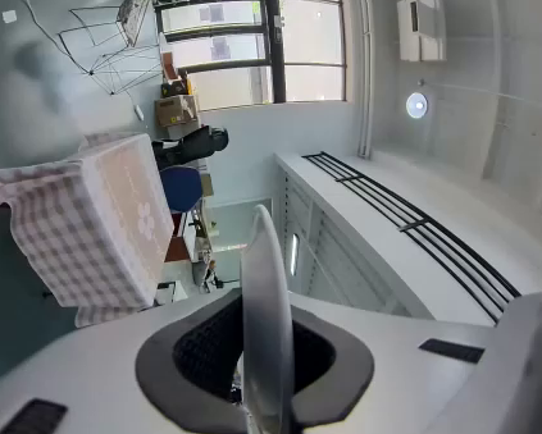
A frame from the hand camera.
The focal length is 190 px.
distance the surface at <265, 18> and the surface at <227, 273>
A rough figure will do. 711 cm
For the surface at <121, 298> and the surface at <363, 104>, which is farther from the camera? the surface at <363, 104>
Please verify whether the lens is less than 780 cm from the surface at <287, 60>. (yes/no) yes
camera to the surface at <265, 18> distance pls
A rough figure will do. 289 cm
Given the surface at <227, 273> and the surface at <326, 88>, return the one closer to the camera. the surface at <326, 88>
